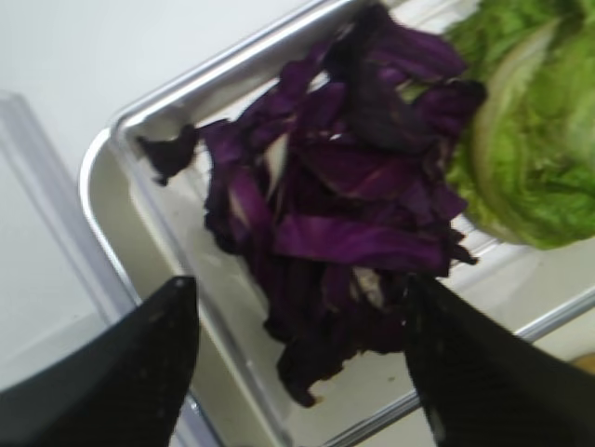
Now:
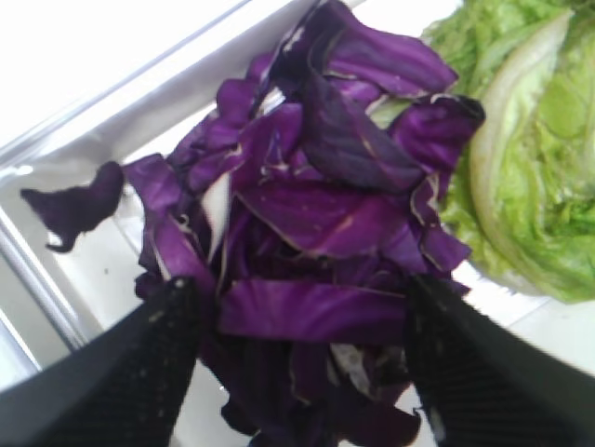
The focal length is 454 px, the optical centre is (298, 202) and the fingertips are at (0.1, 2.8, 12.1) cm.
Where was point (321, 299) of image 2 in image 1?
[352, 232]
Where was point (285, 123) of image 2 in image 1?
[331, 97]
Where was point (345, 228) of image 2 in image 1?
[373, 179]
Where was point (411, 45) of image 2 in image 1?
[433, 40]
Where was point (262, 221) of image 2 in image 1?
[311, 170]
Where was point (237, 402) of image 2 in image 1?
[278, 312]
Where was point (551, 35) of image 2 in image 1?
[542, 36]
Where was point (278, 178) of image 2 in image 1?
[320, 141]
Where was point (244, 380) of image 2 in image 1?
[286, 293]
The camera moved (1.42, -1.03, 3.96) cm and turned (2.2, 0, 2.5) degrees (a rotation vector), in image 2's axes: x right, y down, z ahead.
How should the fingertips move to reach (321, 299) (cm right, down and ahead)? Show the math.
Same point in image 1: (352, 232)
Lens distortion: small
Without the rotation = (352, 232) rotated by (-2.2, 0, -2.5) degrees = (354, 247)
Shift in y = 247 - 299 = -52 px
Pixels from centre = 247 - 202 = 45 px
Depth = (focal length * move down - pixels from centre * move ahead) / shift = (454 * (-1.03) - 45 * 3.96) / (-52) = (-467.62 - 178.2) / (-52) = -645.82 / (-52) = 12.4 cm
Right of the camera = (x - centre x) * depth / focal length = (321 - 298) * 12.4 / 454 = 0.6 cm
Down from the camera = (y - centre y) * depth / focal length = (299 - 202) * 12.4 / 454 = 2.6 cm
From the fingertips = (right, down, depth) - fingertips = (0.6, 2.6, 12.4) - (0.1, 2.8, 12.1) = (0.5, -0.2, 0.3) cm
Is that point where the fingertips would close? yes
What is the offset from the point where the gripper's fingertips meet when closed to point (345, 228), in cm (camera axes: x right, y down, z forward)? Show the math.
Same point in image 1: (373, 179)
Lens distortion: small
Without the rotation = (373, 179) rotated by (-2.2, 0, -2.5) degrees = (372, 193)
Shift in y = 193 - 228 = -35 px
Pixels from centre = 193 - 202 = -9 px
Depth = (focal length * move down - pixels from centre * move ahead) / shift = (454 * (-1.03) - (-9) * 3.96) / (-35) = (-467.62 - (-35.64)) / (-35) = -431.98 / (-35) = 12.3 cm
Right of the camera = (x - centre x) * depth / focal length = (345 - 298) * 12.3 / 454 = 1.3 cm
Down from the camera = (y - centre y) * depth / focal length = (228 - 202) * 12.3 / 454 = 0.7 cm
From the fingertips = (right, down, depth) - fingertips = (1.3, 0.7, 12.3) - (0.1, 2.8, 12.1) = (1.2, -2.1, 0.2) cm
Is that point where the fingertips would close? no
